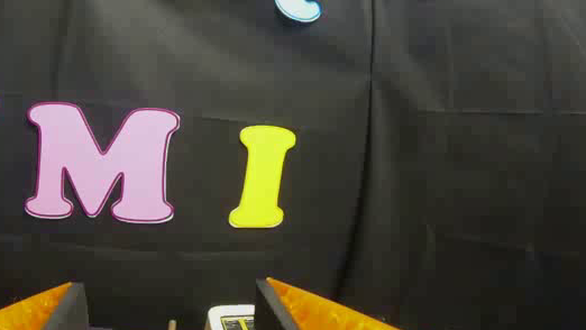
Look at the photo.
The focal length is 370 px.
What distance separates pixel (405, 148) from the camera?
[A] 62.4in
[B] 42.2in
[B]
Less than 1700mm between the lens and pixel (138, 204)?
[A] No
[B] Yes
[B]
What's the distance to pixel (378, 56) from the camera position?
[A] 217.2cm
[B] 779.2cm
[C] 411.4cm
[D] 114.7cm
[D]
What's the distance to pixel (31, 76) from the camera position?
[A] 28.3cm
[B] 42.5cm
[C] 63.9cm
[C]
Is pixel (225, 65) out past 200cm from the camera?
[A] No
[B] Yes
[A]
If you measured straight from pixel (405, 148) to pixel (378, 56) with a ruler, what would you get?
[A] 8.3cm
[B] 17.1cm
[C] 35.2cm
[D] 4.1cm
[C]
